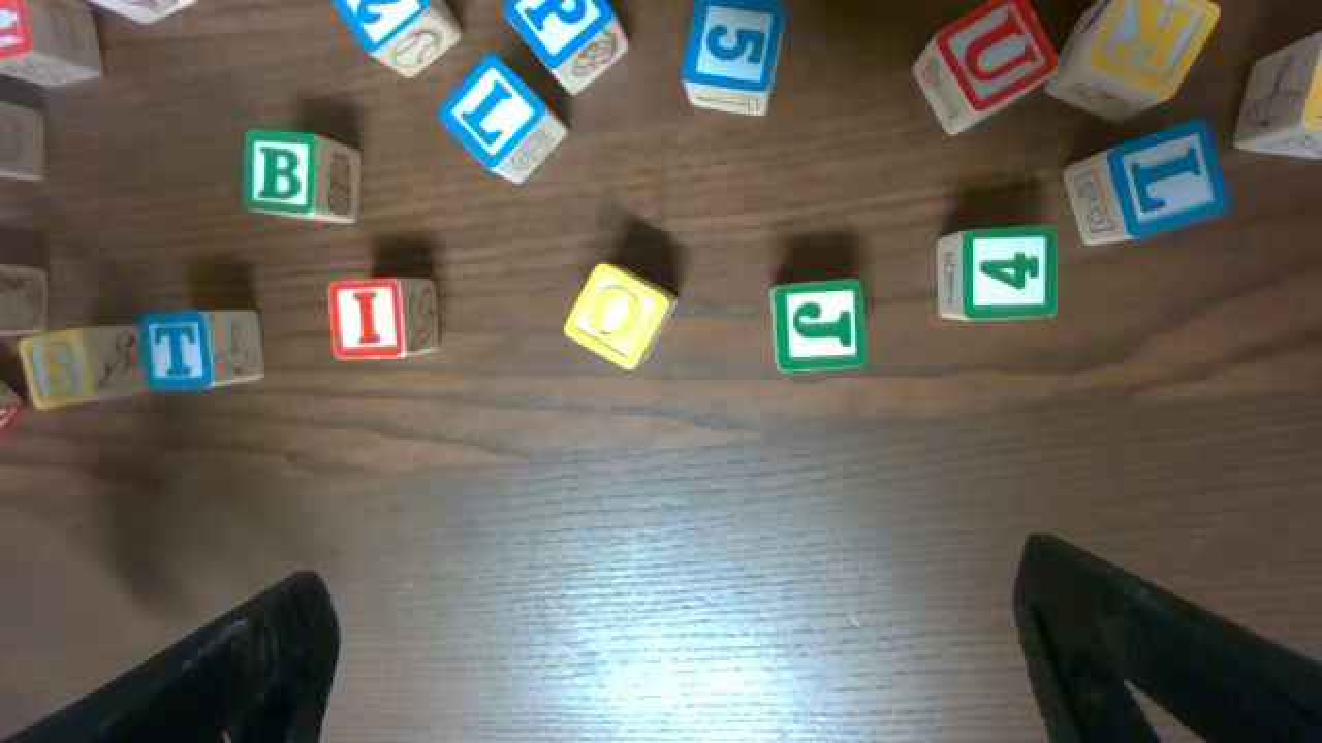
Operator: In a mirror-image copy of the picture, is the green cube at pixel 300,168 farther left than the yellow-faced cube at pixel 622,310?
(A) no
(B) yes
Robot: (A) no
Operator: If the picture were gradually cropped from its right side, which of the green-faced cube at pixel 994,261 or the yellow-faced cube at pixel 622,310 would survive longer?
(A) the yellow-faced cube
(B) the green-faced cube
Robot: (A) the yellow-faced cube
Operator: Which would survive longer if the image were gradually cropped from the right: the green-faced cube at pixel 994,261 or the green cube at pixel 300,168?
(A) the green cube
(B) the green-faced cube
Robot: (A) the green cube
